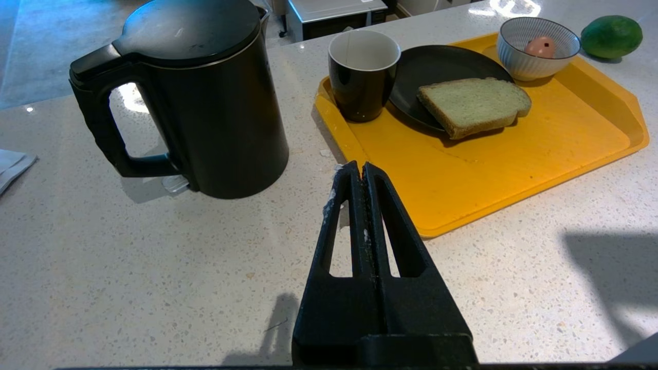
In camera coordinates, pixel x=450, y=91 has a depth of 18.8in.
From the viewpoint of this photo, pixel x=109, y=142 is 11.9in away.
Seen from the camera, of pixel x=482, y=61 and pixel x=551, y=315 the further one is pixel x=482, y=61.
